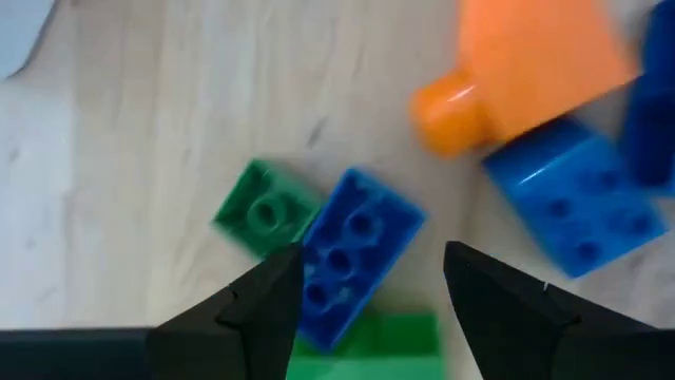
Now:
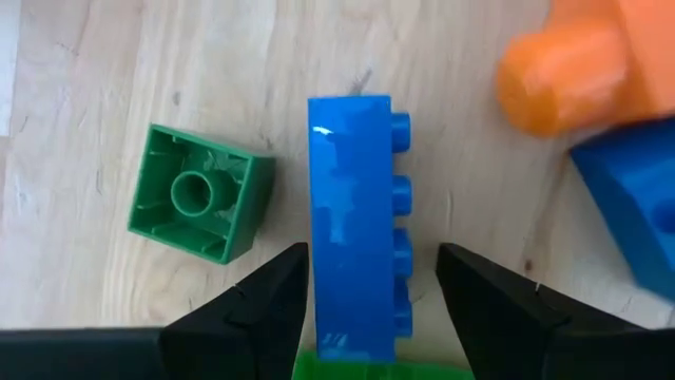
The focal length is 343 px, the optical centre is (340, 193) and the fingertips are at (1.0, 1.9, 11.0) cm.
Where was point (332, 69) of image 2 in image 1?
[296, 122]
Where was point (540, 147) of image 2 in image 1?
[459, 161]
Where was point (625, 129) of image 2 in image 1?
[513, 143]
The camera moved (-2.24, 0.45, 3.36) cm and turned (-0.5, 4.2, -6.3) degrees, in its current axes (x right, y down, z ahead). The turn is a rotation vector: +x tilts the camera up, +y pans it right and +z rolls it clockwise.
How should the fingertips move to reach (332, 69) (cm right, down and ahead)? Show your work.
In image 1: (296, 122)
Lens distortion: small
Without the rotation = (296, 122) rotated by (0.5, -4.2, 6.3) degrees = (278, 112)
Parallax in x = 278 - 332 = -54 px
Pixels from centre = 278 - 340 = -62 px
Depth = (focal length * move right - pixels from centre * move ahead) / parallax = (343 * (-2.24) - (-62) * 3.36) / (-54) = (-768.32 - (-208.32)) / (-54) = -560 / (-54) = 10.4 cm
Right of the camera = (x - centre x) * depth / focal length = (332 - 340) * 10.4 / 343 = -0.2 cm
Down from the camera = (y - centre y) * depth / focal length = (69 - 193) * 10.4 / 343 = -3.8 cm
Offset = (right, down, depth) - fingertips = (-0.2, -3.8, 10.4) - (1.0, 1.9, 11.0) = (-1.2, -5.7, -0.6) cm
Between the fingers? no
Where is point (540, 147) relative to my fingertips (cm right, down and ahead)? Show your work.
In image 1: (459, 161)
Lens distortion: small
Without the rotation = (459, 161) rotated by (0.5, -4.2, 6.3) degrees = (434, 170)
Parallax in x = 434 - 540 = -106 px
Pixels from centre = 434 - 340 = 94 px
Depth = (focal length * move right - pixels from centre * move ahead) / parallax = (343 * (-2.24) - 94 * 3.36) / (-106) = (-768.32 - 315.84) / (-106) = -1084.16 / (-106) = 10.2 cm
Right of the camera = (x - centre x) * depth / focal length = (540 - 340) * 10.2 / 343 = 5.9 cm
Down from the camera = (y - centre y) * depth / focal length = (147 - 193) * 10.2 / 343 = -1.4 cm
Offset = (right, down, depth) - fingertips = (5.9, -1.4, 10.2) - (1.0, 1.9, 11.0) = (4.9, -3.3, -0.8) cm
Between the fingers? no
